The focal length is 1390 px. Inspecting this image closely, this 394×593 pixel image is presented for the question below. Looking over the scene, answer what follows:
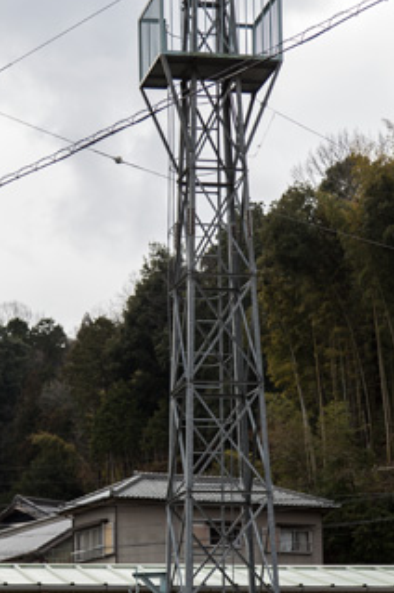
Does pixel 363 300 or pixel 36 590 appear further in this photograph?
pixel 363 300

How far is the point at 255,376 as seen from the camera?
14912mm

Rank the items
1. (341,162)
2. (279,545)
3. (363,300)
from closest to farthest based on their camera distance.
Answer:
1. (279,545)
2. (363,300)
3. (341,162)

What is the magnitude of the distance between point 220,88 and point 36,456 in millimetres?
53481

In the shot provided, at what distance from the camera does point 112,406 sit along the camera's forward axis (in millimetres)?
58598

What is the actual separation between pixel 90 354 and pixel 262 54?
165 feet

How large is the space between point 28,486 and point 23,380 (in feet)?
33.4

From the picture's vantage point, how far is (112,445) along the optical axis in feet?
191

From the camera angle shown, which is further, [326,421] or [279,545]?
[326,421]

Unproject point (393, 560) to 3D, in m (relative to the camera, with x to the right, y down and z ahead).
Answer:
(5.82, 7.83, 41.15)

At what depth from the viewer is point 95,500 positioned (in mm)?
35832

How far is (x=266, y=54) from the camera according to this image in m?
15.3

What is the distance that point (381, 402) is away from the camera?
48817 millimetres

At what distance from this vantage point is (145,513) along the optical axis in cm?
3550

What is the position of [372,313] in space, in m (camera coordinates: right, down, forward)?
(5.83, 0.56, 46.43)

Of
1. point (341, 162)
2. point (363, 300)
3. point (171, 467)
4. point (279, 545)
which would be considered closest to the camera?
point (171, 467)

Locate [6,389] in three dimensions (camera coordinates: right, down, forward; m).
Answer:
(-9.98, 4.87, 72.74)

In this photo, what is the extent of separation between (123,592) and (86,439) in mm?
51318

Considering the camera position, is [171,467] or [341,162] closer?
[171,467]

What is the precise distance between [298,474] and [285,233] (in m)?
7.77

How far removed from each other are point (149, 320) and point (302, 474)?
17.1 metres

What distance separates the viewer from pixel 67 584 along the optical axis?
592 inches

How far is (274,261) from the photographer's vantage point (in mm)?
44885
